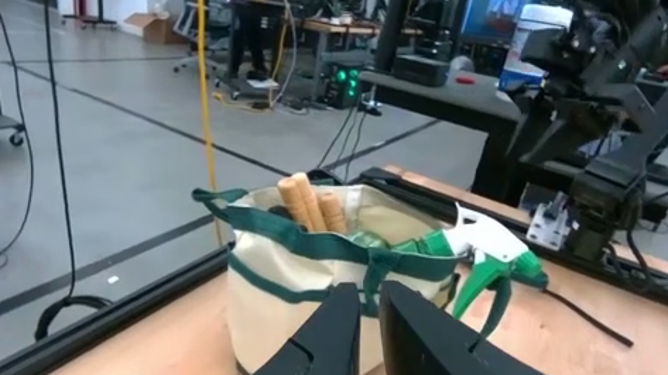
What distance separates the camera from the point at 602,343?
0.522 metres

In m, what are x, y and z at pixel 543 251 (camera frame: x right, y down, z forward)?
(0.317, 0.098, 0.696)

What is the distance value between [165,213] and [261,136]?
149.5 centimetres

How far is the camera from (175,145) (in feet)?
10.264

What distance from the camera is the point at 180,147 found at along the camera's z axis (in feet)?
10.212

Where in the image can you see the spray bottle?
(487, 265)

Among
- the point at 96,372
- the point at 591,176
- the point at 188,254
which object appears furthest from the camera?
the point at 188,254

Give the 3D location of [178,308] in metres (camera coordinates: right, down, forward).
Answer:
(-0.155, 0.120, 0.444)

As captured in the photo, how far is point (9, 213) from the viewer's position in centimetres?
202.0

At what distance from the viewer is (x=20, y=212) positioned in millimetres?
2048

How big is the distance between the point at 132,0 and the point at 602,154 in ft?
21.466

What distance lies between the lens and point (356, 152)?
3.549 meters

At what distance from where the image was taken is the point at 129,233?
6.755 ft

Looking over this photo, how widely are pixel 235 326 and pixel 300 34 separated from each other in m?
4.708

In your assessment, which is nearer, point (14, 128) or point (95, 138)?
point (14, 128)

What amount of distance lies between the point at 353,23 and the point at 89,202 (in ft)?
10.955

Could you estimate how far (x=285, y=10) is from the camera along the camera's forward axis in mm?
3888

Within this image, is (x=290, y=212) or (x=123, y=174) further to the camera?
(x=123, y=174)
